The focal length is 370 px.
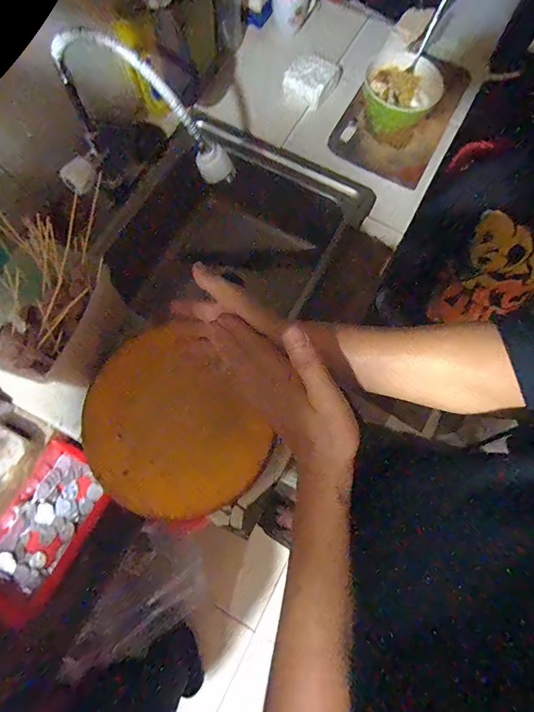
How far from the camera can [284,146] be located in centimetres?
76.0

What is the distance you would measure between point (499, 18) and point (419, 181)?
1.05m

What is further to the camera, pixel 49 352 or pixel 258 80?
pixel 258 80

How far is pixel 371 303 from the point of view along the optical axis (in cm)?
76.3

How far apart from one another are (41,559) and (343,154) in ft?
2.96

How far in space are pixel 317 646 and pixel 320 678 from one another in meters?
0.02

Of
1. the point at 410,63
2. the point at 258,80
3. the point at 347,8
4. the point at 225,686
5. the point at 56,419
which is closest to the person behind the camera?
the point at 56,419

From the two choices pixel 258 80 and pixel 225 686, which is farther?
pixel 225 686

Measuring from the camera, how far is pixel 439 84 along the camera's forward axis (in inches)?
28.15

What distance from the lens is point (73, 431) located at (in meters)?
0.58

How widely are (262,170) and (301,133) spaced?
4.46 inches

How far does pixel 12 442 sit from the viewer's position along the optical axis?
56.6 centimetres

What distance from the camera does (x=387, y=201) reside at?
0.72 metres

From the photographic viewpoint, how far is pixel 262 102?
880mm

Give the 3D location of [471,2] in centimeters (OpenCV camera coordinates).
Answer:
(65.8, -113.5, 119.7)

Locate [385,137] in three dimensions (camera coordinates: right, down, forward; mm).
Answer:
(235, -431, 735)

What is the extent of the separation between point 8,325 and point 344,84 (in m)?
0.75

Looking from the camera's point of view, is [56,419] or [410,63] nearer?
[56,419]

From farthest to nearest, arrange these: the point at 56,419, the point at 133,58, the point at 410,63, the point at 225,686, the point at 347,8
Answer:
the point at 225,686 > the point at 347,8 > the point at 410,63 > the point at 56,419 > the point at 133,58

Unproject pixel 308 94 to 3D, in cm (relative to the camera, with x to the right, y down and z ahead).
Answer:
(8.3, -52.7, 75.3)

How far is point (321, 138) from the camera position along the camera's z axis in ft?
2.45

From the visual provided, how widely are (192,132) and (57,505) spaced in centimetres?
61.5

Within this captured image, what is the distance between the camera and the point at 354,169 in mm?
737
